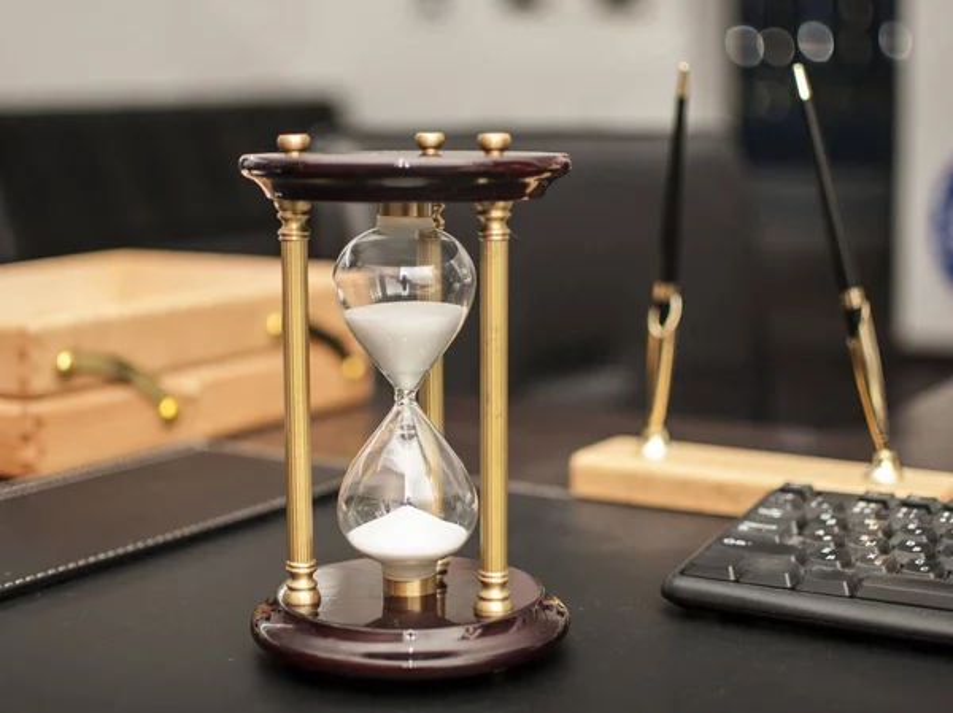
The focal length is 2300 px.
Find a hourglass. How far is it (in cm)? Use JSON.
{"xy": [407, 448], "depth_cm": 92.8}
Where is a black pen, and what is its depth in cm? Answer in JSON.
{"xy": [850, 299], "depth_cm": 118.6}
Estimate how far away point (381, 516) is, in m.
0.920
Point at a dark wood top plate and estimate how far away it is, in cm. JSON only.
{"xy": [404, 177], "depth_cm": 88.1}
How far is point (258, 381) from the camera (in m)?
1.424
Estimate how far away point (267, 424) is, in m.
1.431
